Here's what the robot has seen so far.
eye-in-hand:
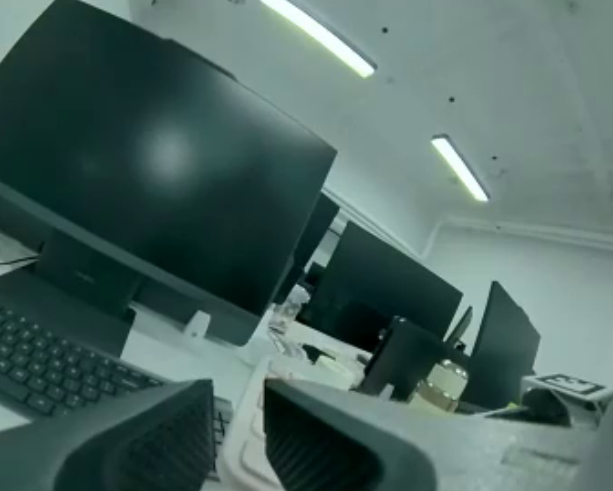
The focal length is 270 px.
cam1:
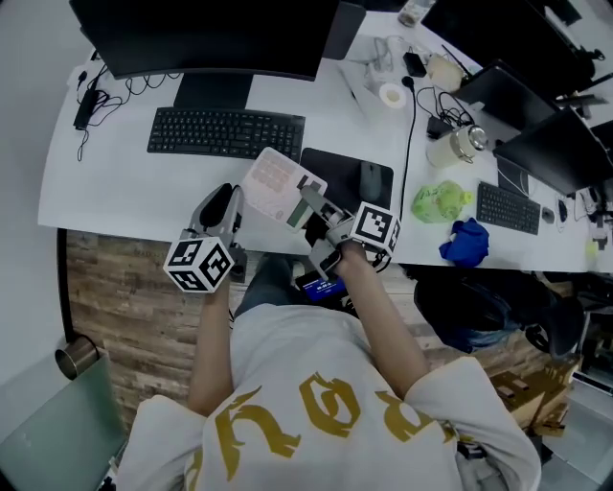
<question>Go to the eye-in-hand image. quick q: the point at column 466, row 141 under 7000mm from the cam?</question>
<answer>yep</answer>
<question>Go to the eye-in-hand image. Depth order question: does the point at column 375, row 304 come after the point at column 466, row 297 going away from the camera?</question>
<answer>nope</answer>
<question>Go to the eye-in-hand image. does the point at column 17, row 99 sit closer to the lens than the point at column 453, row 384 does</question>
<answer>yep</answer>
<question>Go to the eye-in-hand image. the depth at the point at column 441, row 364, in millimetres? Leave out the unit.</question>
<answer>522</answer>
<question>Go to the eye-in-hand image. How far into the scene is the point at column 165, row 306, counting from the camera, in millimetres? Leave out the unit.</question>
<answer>475</answer>
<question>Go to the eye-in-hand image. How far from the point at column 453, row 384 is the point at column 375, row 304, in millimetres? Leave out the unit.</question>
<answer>454</answer>
